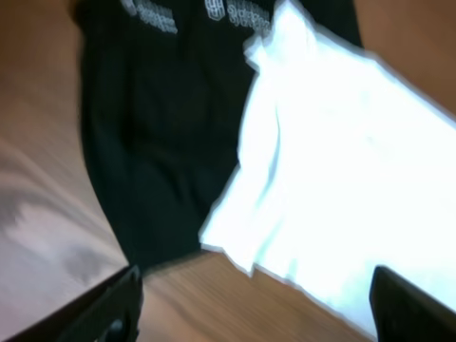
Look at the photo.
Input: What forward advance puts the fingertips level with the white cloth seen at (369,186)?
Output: 283 millimeters.
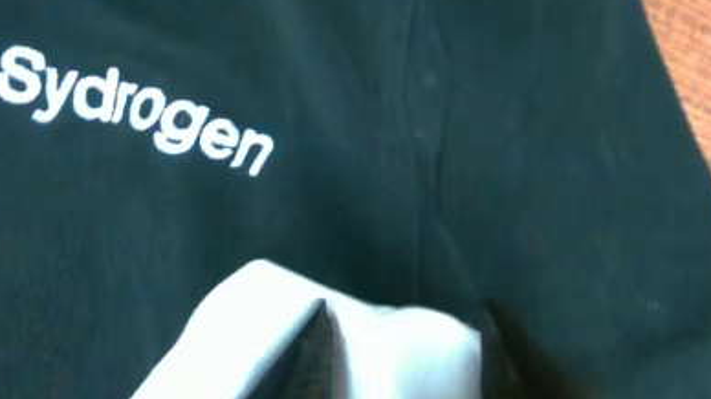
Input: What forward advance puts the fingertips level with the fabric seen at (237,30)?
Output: 55 millimeters.
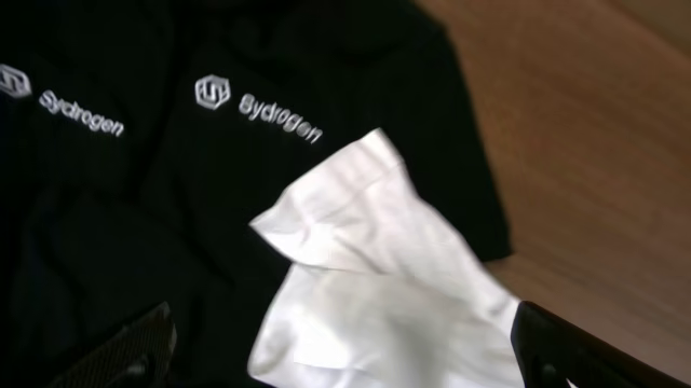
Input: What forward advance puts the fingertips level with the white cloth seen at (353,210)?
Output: 108 millimeters.
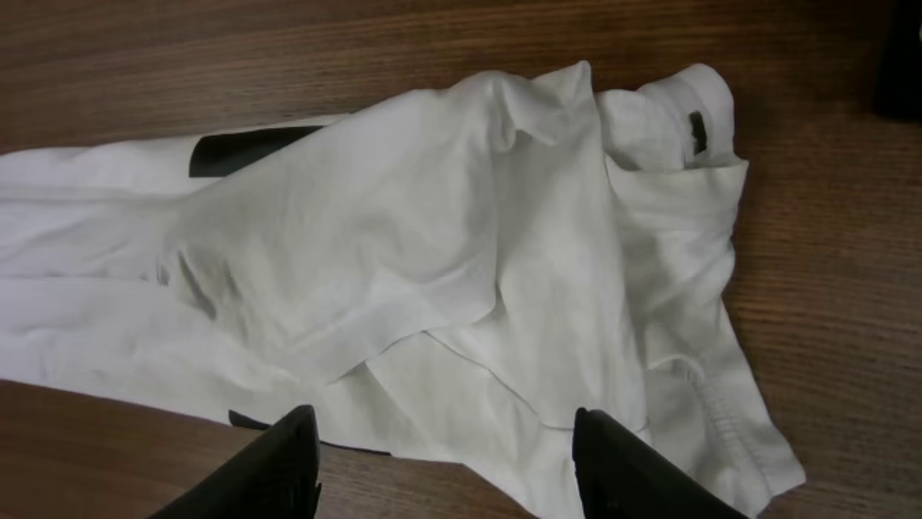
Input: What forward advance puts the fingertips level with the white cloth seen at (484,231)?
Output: 77 millimeters.
